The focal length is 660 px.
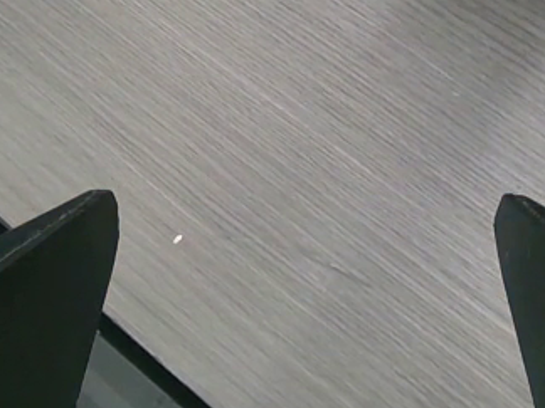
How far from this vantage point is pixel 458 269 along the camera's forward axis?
254mm

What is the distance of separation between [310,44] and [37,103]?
0.175 meters

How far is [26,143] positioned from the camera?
1.223 feet

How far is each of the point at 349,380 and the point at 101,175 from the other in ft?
0.528

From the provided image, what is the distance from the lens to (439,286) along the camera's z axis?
0.863 ft

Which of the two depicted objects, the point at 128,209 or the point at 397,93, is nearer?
the point at 397,93

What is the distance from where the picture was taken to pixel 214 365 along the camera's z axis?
37.2 centimetres

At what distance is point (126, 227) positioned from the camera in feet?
1.173

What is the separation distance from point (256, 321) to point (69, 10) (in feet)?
0.571

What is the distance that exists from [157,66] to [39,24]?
0.245 feet

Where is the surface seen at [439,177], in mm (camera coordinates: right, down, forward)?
(61, -10, 239)

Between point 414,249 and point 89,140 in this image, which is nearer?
point 414,249

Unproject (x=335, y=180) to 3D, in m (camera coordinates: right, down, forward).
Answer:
(0.026, -0.010, 0.266)

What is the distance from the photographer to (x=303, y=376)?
336mm

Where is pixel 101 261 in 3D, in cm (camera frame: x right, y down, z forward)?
(-3.6, 1.2, 14.5)

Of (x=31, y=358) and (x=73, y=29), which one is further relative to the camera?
(x=73, y=29)

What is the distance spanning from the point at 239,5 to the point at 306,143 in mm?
61

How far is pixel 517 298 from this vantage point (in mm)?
136

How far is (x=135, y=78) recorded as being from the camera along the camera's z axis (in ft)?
0.986

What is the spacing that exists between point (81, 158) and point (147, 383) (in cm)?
15.2

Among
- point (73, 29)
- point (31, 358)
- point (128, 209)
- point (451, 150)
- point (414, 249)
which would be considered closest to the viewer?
point (31, 358)

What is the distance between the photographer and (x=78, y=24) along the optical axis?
0.304m

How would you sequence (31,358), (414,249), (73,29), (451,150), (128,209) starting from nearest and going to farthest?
(31,358) < (451,150) < (414,249) < (73,29) < (128,209)
